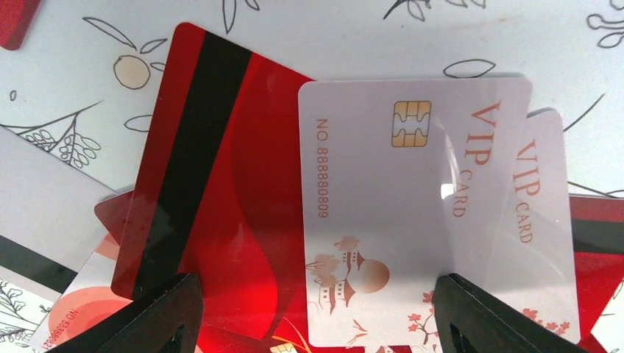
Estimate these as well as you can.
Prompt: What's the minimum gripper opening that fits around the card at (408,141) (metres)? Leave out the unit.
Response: 0.054

